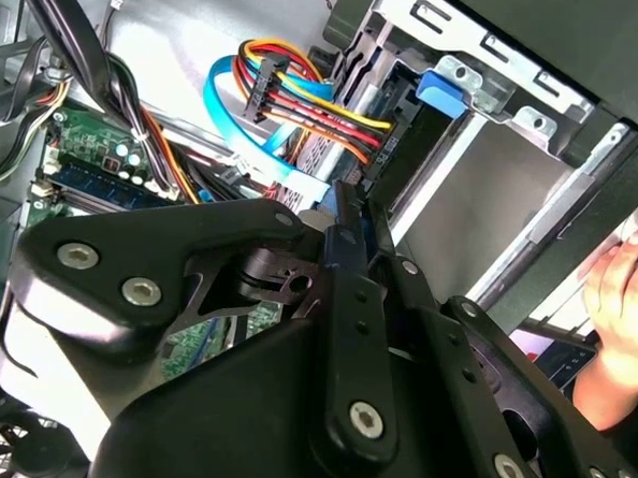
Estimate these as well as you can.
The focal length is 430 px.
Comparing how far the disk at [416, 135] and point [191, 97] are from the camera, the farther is point [191, 97].
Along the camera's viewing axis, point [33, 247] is 6.9 cm out.
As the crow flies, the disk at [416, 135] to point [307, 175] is 4.3 cm.
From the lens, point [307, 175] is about 16.4 cm away.
